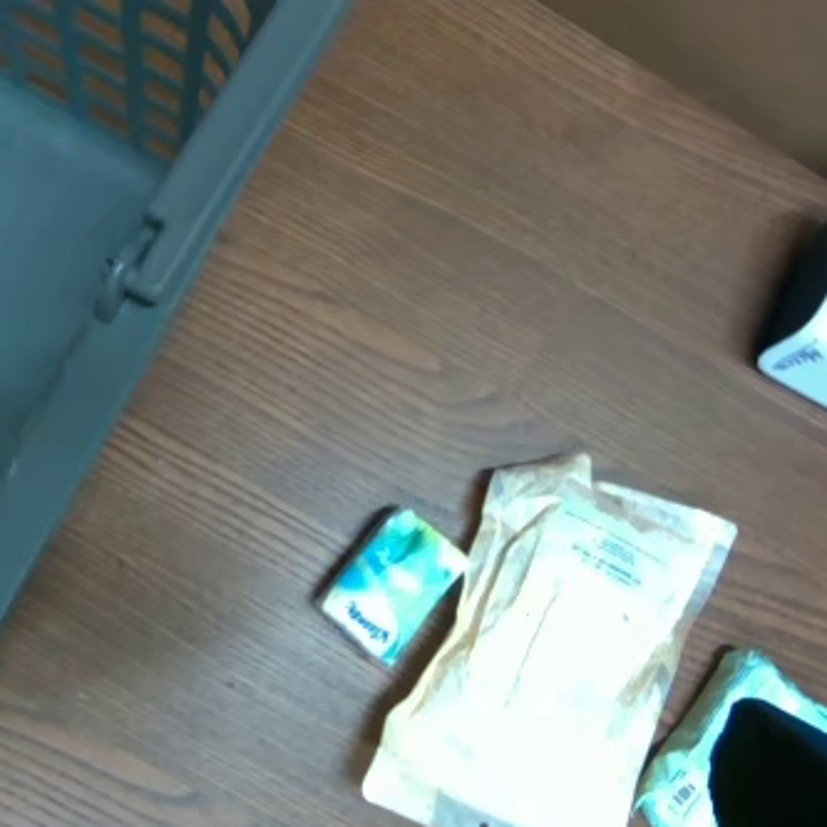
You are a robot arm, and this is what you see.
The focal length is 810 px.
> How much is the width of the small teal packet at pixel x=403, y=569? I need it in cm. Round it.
5 cm
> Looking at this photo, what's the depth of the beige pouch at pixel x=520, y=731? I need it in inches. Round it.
Close to 17 in.
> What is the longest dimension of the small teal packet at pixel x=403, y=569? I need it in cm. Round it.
close to 7 cm
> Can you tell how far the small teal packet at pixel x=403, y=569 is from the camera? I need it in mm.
About 440 mm from the camera.
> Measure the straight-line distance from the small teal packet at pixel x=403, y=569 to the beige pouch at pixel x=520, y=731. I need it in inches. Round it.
The distance is about 4 in.
